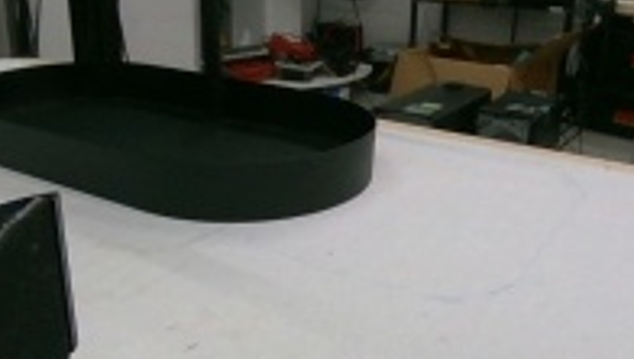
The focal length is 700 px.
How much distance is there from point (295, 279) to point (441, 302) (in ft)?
0.188

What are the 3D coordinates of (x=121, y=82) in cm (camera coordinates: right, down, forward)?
(-15.1, -7.4, 53.7)

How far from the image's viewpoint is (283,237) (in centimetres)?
31.6

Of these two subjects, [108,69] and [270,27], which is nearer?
[108,69]

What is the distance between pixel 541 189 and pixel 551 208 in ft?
0.092

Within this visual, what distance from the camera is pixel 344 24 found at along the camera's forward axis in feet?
10.392

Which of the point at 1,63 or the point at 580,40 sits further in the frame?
the point at 580,40

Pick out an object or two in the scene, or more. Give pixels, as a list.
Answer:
- tray (160, 143)

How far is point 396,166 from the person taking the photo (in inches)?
16.20

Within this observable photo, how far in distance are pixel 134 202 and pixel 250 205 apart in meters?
0.061

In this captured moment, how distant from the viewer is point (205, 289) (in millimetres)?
270

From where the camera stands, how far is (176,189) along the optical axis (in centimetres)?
33.2

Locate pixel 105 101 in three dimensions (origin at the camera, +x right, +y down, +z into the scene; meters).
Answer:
(-0.163, -0.059, 0.535)

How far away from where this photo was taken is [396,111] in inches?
64.89

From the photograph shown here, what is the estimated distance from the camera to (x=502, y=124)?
5.660 ft

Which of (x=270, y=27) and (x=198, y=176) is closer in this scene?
(x=198, y=176)

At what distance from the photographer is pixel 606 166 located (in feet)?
1.347

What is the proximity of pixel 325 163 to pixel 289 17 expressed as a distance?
271.9cm
